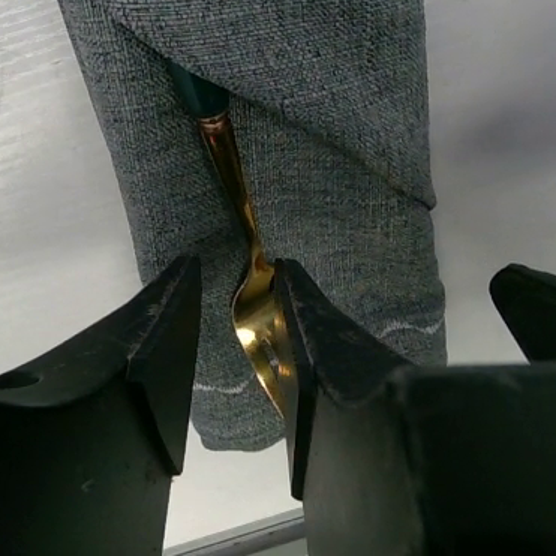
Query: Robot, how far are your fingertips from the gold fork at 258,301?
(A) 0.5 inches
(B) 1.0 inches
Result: B
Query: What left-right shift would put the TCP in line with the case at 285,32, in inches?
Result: right 0.5 inches
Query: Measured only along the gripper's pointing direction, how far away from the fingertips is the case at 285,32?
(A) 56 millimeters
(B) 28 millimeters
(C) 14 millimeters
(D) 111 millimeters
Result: B
